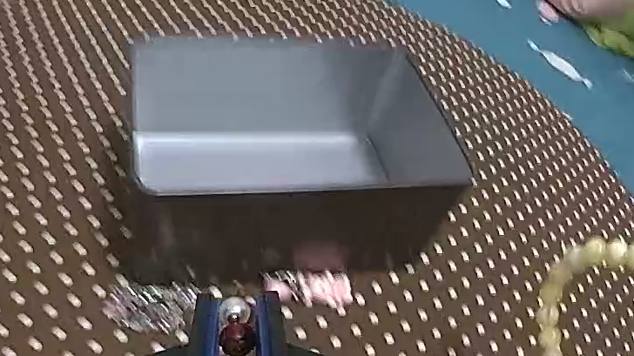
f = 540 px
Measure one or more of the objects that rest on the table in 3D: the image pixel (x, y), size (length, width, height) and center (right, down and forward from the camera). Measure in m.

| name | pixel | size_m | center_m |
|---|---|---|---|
| gray storage box | [249, 158] | [0.150, 0.105, 0.068] | [-0.014, -0.010, 0.261] |

